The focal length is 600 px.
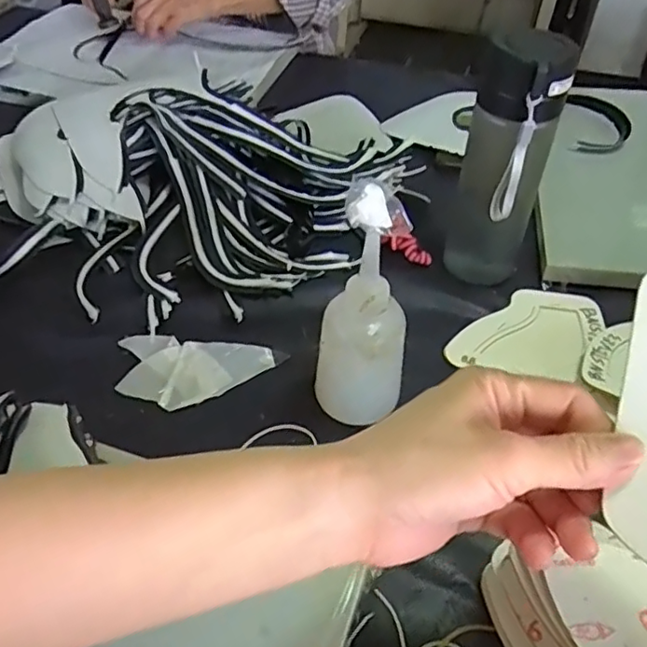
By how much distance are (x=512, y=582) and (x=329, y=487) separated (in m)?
0.19

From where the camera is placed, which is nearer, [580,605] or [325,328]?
[580,605]

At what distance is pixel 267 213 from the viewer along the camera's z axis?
24.84 inches

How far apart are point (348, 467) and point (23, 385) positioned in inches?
13.53

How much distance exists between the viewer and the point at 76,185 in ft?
1.98

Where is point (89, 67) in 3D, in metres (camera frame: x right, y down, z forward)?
(-0.328, -0.359, 0.846)

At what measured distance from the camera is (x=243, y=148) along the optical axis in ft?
2.15

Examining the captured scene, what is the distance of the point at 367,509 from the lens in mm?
222

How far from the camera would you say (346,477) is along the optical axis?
0.728ft

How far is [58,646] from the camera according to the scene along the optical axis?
23.2cm

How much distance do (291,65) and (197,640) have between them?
2.654 feet

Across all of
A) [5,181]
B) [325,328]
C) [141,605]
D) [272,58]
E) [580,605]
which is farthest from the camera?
[272,58]

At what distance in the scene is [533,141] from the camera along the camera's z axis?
0.47 meters

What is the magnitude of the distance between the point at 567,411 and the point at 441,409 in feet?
0.18

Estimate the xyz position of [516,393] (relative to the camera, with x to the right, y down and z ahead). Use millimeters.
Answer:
(80, 29, 249)

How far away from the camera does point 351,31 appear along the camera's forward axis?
8.301 ft

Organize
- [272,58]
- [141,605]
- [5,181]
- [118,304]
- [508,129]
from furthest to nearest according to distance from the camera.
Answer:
[272,58] > [5,181] > [118,304] > [508,129] > [141,605]

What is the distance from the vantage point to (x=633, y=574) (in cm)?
31.9

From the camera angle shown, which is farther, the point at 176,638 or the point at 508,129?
the point at 508,129

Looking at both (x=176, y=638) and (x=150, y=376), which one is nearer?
(x=176, y=638)

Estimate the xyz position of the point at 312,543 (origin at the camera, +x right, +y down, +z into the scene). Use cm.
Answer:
(-0.4, 8.3, 22.8)

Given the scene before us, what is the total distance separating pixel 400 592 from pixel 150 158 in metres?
0.51

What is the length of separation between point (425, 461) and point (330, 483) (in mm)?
36
